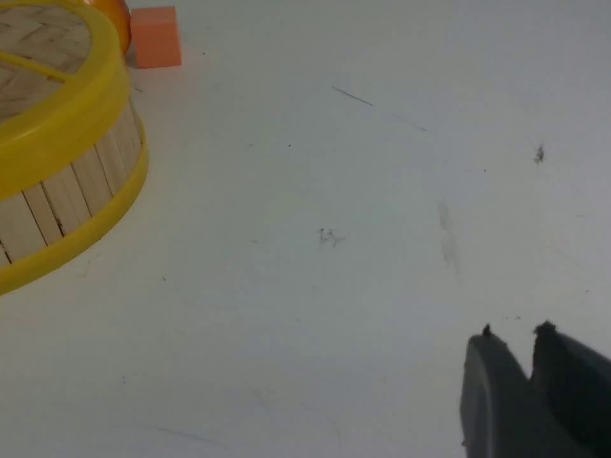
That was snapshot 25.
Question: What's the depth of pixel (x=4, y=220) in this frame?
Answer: about 0.274 m

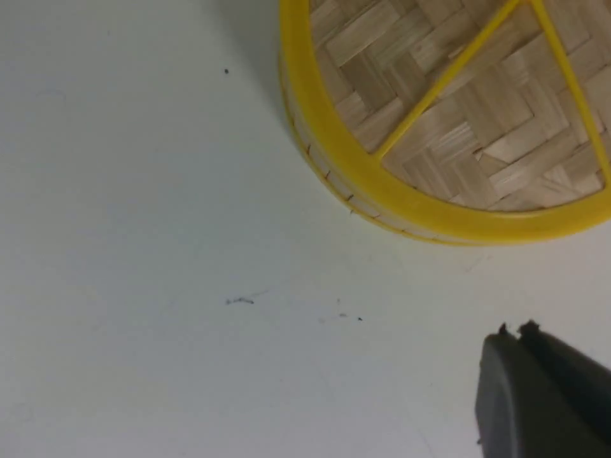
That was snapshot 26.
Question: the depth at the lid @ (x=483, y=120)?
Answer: about 0.267 m

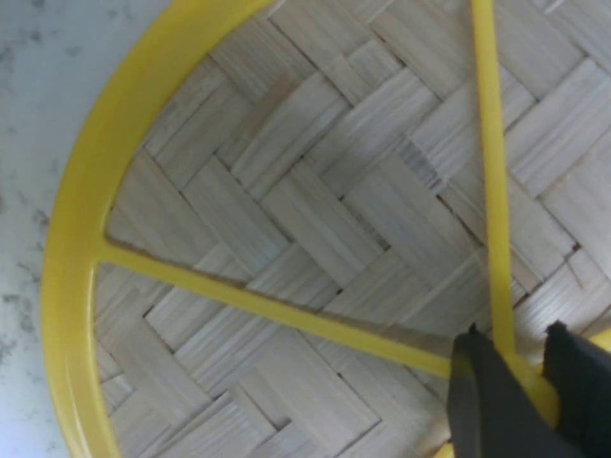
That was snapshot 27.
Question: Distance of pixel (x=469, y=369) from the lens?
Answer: about 0.102 m

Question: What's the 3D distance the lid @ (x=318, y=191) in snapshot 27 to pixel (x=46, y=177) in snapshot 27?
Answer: about 0.086 m

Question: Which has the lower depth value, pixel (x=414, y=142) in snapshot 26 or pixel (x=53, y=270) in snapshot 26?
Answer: pixel (x=414, y=142) in snapshot 26

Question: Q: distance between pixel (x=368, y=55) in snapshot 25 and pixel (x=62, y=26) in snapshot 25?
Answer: about 0.244 m

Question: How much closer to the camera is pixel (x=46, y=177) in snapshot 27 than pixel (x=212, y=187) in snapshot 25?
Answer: 0.185 m

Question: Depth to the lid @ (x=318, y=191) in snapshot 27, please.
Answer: about 0.146 m

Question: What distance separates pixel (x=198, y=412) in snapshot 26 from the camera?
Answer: about 0.349 m

